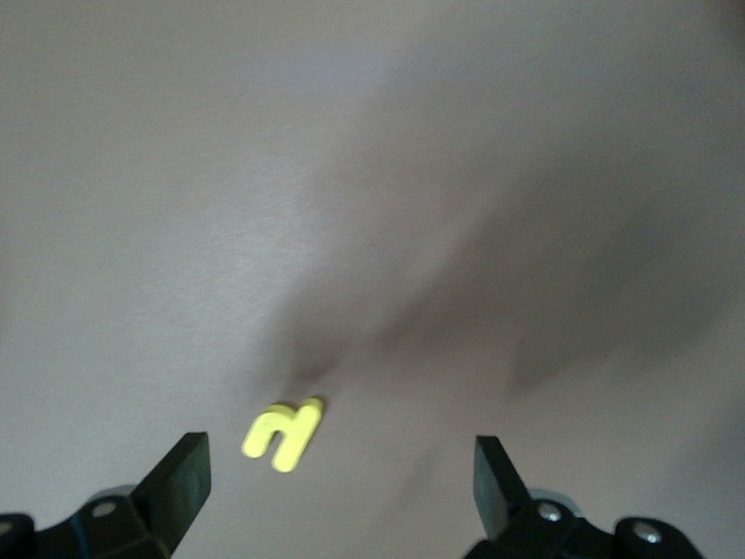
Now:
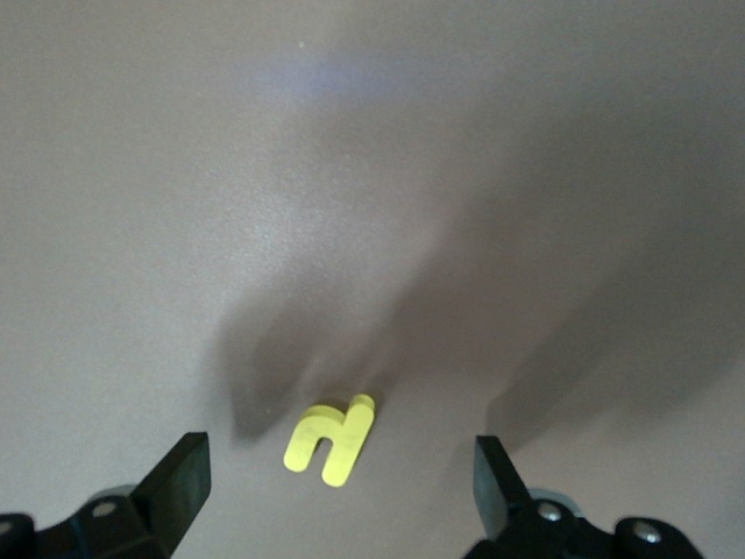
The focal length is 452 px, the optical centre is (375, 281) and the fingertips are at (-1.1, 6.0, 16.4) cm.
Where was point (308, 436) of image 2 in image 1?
[265, 429]
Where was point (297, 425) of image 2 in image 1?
[257, 420]
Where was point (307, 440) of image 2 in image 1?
[265, 432]
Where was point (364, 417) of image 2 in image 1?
[312, 415]
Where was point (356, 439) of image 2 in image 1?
[304, 433]
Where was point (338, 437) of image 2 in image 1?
[290, 430]
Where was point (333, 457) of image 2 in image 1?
[284, 447]
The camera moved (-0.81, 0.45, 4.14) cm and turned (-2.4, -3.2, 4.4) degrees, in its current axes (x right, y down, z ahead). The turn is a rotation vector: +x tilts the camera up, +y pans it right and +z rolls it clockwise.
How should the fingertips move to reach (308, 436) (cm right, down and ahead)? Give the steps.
Same point in image 1: (265, 429)
Lens distortion: small
Corrected for the turn = (265, 429) rotated by (2.4, 3.2, -4.4) degrees = (303, 414)
Disparity in y = 414 - 436 = -22 px
Pixels from centre = 414 - 281 = 133 px
Depth = (focal length * move down - pixels from centre * move ahead) / disparity = (452 * 0.45 - 133 * 4.14) / (-22) = (203.4 - 550.62) / (-22) = -347.22 / (-22) = 15.8 cm
Right of the camera = (x - centre x) * depth / focal length = (308 - 375) * 15.8 / 452 = -2.3 cm
Down from the camera = (y - centre y) * depth / focal length = (436 - 281) * 15.8 / 452 = 5.4 cm
From the fingertips = (right, down, depth) - fingertips = (-2.3, 5.4, 15.8) - (-1.1, 6.0, 16.4) = (-1.2, -0.6, -0.6) cm
Between the fingers? yes
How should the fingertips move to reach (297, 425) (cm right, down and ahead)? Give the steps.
Same point in image 1: (257, 420)
Lens distortion: small
Corrected for the turn = (257, 420) rotated by (2.4, 3.2, -4.4) degrees = (295, 405)
Disparity in y = 405 - 425 = -20 px
Pixels from centre = 405 - 281 = 124 px
Depth = (focal length * move down - pixels from centre * move ahead) / disparity = (452 * 0.45 - 124 * 4.14) / (-20) = (203.4 - 513.36) / (-20) = -309.96 / (-20) = 15.5 cm
Right of the camera = (x - centre x) * depth / focal length = (297 - 375) * 15.5 / 452 = -2.7 cm
Down from the camera = (y - centre y) * depth / focal length = (425 - 281) * 15.5 / 452 = 4.9 cm
From the fingertips = (right, down, depth) - fingertips = (-2.7, 4.9, 15.5) - (-1.1, 6.0, 16.4) = (-1.6, -1.1, -0.9) cm
Between the fingers? maybe
